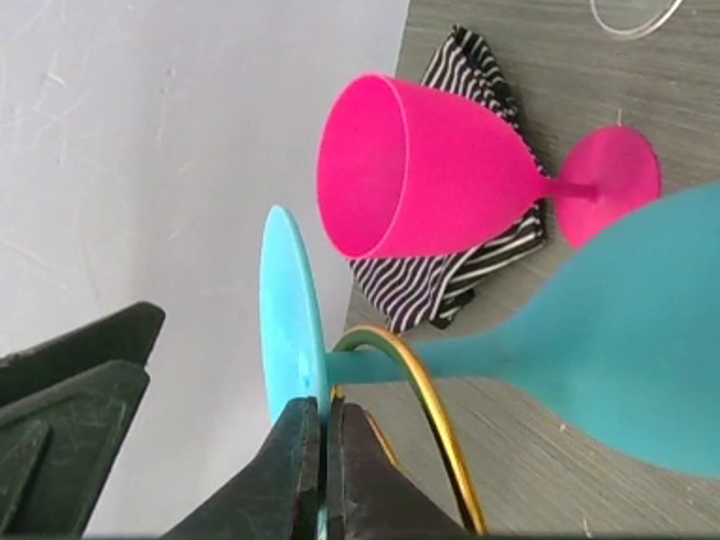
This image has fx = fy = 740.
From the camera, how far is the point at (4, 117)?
About 55.4 centimetres.

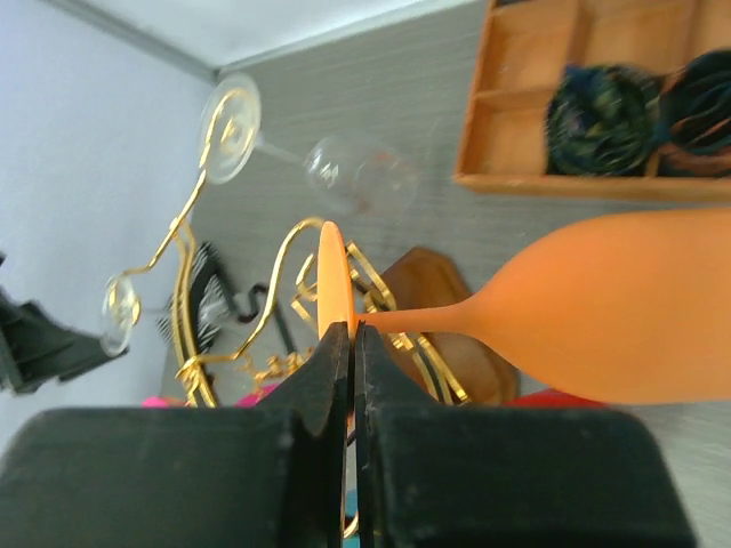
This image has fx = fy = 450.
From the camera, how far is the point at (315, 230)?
About 64.7 centimetres.

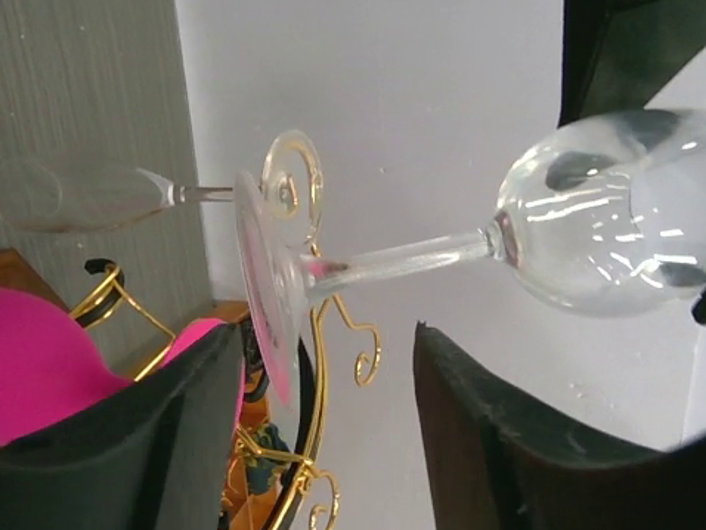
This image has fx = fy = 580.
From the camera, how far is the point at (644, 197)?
About 17.6 centimetres.

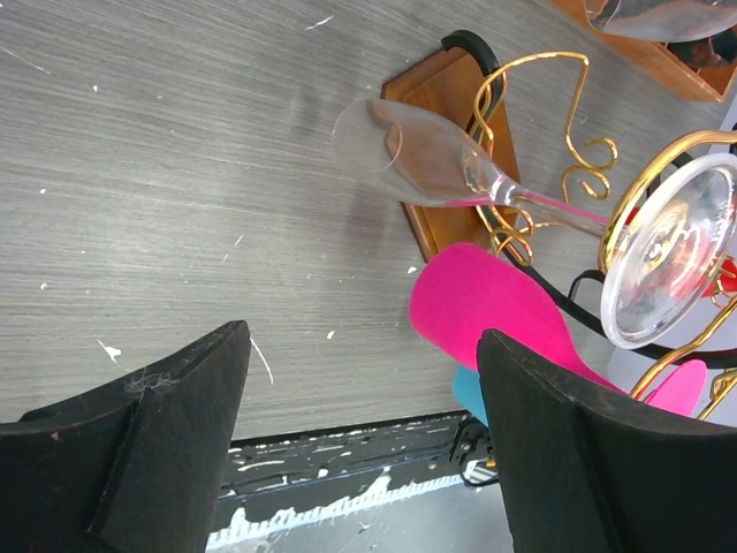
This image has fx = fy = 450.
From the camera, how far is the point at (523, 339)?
About 27.6 centimetres.

